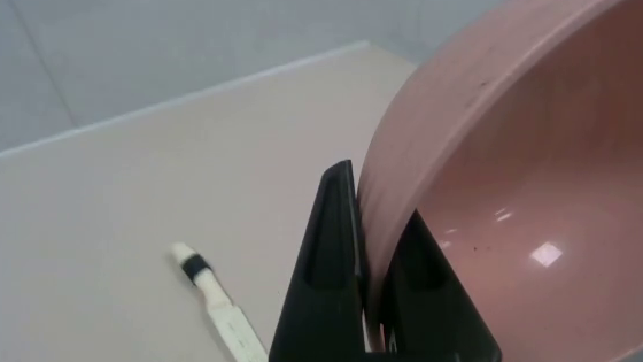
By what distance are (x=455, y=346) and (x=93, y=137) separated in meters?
0.67

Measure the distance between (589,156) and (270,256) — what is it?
0.34 meters

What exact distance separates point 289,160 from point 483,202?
43.8cm

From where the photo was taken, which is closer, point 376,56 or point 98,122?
point 98,122

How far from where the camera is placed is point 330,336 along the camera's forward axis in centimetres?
6.3

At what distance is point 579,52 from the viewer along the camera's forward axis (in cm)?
11.6

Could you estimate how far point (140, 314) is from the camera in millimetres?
361

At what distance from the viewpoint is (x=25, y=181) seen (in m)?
0.51

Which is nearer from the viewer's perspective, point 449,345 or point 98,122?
point 449,345

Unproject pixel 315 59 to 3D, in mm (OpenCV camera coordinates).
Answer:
(-12, -259, 810)

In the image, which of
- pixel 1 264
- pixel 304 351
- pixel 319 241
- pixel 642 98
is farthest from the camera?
pixel 1 264

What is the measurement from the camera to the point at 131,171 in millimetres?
536

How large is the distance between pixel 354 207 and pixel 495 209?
0.09 m

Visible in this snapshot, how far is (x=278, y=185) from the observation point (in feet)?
1.71

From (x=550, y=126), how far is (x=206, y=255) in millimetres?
370

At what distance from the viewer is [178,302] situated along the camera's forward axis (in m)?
0.37

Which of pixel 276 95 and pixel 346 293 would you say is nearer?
pixel 346 293

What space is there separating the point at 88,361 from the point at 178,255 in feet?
0.41

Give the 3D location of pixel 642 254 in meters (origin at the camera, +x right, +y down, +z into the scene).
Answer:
(0.123, 0.028, 0.137)

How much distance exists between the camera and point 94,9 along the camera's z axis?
527 millimetres

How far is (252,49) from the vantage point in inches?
27.96

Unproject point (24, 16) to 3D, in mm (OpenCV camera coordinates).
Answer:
(-374, -207, 487)

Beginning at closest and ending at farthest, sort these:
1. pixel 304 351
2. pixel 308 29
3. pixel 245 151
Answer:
pixel 304 351 < pixel 245 151 < pixel 308 29
